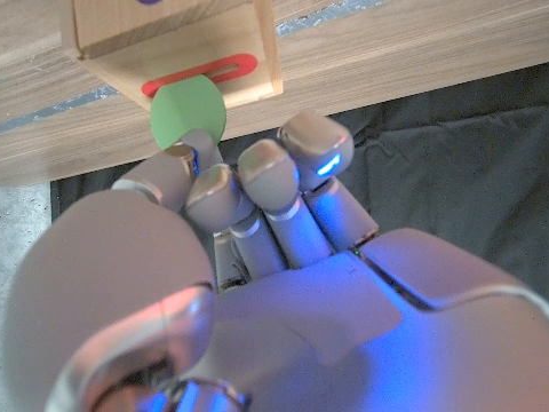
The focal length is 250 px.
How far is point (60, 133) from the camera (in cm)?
38.9
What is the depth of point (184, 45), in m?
0.116
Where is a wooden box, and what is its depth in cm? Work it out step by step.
Location: (178, 42)
Edges: (69, 55), (278, 55)
Size in the image = 278 - 69 = 209 px
Real size ≈ 10.2 cm
Distance = focal length * real size / size in the image = 250 * 10.2 / 209 = 12.2 cm
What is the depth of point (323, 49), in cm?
28.7
